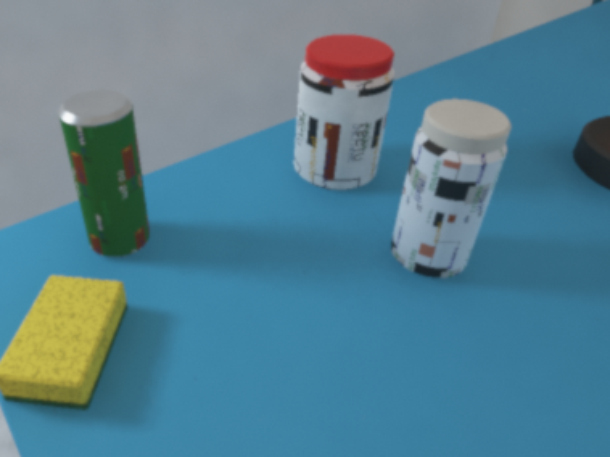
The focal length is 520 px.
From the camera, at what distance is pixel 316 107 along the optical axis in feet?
1.537

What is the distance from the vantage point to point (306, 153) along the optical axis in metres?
0.506

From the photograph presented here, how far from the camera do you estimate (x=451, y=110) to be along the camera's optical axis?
14.90 inches

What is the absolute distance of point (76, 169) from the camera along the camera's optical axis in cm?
36.7

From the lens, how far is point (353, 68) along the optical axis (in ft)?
1.440

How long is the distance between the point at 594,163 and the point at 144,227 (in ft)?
1.477

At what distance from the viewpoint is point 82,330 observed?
332mm

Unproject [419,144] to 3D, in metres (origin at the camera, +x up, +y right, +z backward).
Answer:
(0.061, 0.081, -0.380)

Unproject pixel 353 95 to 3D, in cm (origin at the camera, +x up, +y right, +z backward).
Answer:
(11.6, 4.2, -45.2)

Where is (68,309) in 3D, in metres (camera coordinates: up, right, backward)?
(-0.056, -0.163, -0.343)

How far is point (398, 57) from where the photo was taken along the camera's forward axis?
4.057ft

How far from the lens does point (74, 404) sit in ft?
1.038

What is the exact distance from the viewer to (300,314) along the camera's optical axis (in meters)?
0.397

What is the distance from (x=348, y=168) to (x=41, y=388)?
322 millimetres
